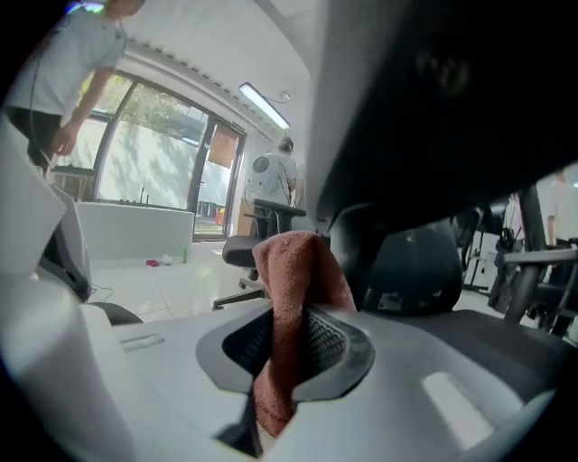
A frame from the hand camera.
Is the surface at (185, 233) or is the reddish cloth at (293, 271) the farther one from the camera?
the surface at (185, 233)

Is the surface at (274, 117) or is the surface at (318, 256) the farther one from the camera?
the surface at (274, 117)

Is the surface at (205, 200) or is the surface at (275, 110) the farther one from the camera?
the surface at (205, 200)

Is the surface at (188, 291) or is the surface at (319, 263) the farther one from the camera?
the surface at (188, 291)

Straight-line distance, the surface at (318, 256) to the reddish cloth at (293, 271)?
about 2 cm

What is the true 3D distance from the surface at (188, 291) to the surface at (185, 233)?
about 105 cm

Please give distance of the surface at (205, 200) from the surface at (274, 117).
about 209 cm

